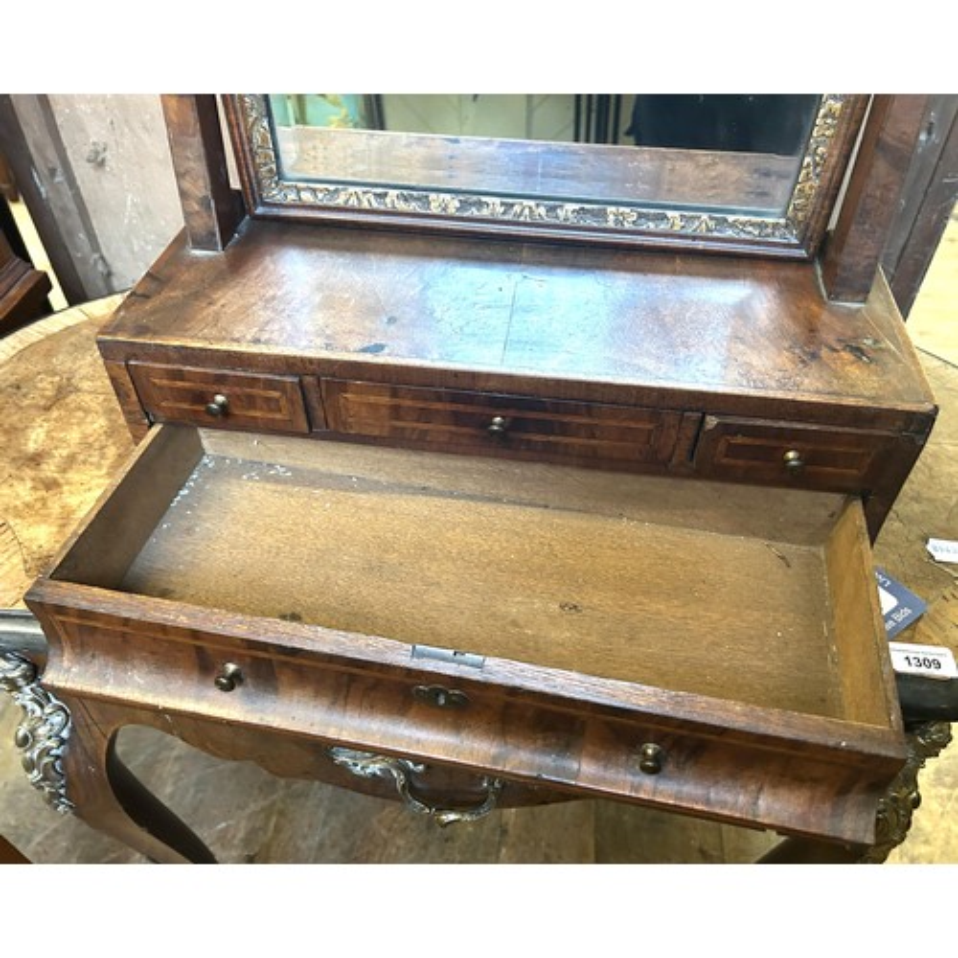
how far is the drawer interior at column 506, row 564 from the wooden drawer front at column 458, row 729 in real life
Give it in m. around 0.117 metres
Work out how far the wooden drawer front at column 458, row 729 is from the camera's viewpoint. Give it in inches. around 24.0 inches
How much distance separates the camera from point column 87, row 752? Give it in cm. around 69.4 centimetres
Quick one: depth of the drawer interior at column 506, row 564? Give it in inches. around 27.5 inches
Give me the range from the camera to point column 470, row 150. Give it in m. around 0.727 metres
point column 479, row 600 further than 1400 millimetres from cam no
